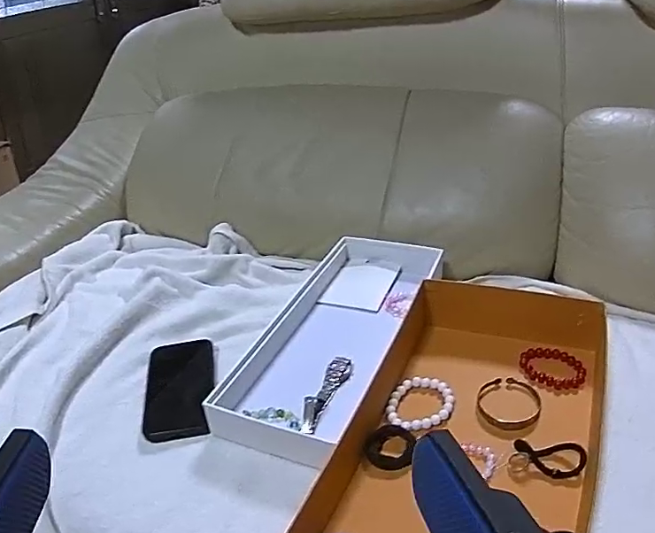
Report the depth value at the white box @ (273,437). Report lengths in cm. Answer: 43.8 cm
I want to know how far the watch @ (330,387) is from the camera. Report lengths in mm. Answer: 513 mm
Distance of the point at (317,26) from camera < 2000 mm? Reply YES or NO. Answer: YES
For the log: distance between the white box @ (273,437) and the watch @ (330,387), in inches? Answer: 3.7 in
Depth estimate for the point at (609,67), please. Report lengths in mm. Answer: 708 mm
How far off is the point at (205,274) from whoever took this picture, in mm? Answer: 708 mm
